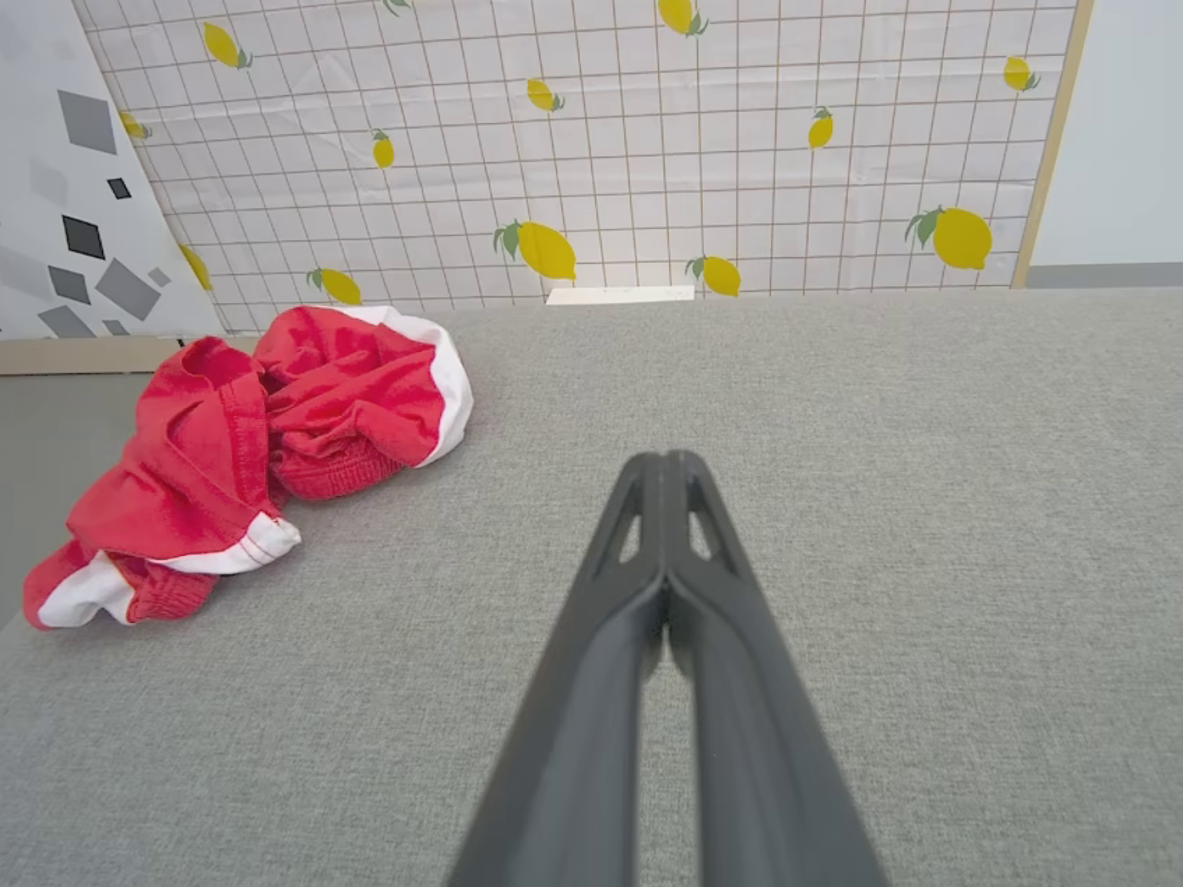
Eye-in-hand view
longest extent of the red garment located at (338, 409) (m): 0.214
